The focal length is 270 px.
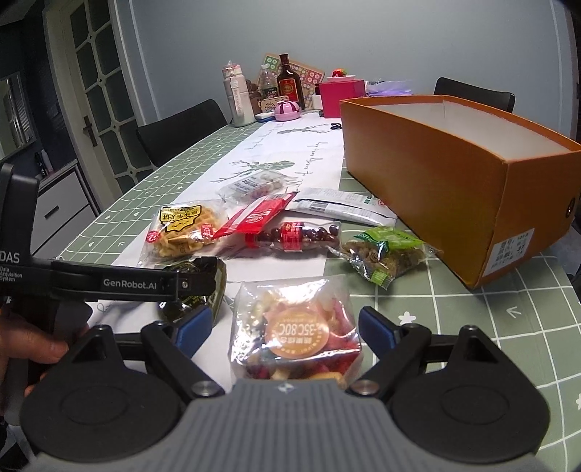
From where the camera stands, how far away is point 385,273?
7.99 inches

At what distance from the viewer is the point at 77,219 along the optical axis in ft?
5.220

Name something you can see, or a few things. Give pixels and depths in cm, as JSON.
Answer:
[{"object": "green tablecloth", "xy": [508, 327], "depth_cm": 15.6}]

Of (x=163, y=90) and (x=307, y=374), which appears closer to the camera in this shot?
(x=307, y=374)

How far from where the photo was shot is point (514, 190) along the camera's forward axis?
138 mm

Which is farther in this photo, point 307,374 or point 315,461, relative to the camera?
point 307,374

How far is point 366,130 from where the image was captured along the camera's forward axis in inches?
12.37

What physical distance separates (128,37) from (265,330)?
1.640 m

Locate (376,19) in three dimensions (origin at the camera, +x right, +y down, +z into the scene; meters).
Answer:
(0.351, -0.882, 0.756)

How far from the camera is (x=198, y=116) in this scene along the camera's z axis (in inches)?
37.49

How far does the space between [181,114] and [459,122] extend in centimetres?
92.9

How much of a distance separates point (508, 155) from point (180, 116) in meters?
1.016

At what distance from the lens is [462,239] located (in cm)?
19.5

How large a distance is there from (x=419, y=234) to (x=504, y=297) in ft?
0.375

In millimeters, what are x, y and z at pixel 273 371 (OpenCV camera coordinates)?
(-7, 62, 123)

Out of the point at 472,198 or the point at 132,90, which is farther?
the point at 132,90

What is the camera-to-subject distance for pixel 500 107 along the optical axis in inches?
17.69

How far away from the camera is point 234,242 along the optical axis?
29.6 centimetres
